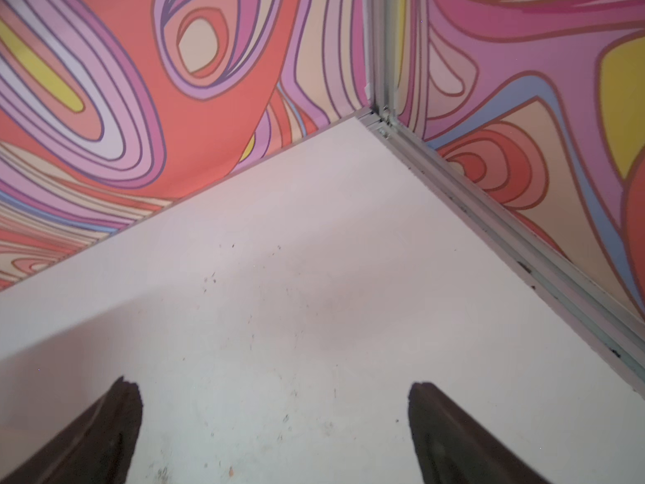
**Question:** For this image, is the surface at (x=381, y=25) less than 20 centimetres away from the camera? True or false?
**Answer:** False

**Question:** For this image, is the surface at (x=345, y=163) less than 30 centimetres away from the camera? True or false?
**Answer:** False

**Question:** For this image, is the surface at (x=496, y=429) less than 12 centimetres away from the camera? True or false?
**Answer:** False

**Question:** For this image, is the surface at (x=572, y=57) less than 45 centimetres away from the camera? True or false?
**Answer:** True

**Question:** For this image, is the surface at (x=307, y=282) less than 20 centimetres away from the camera? True or false?
**Answer:** False

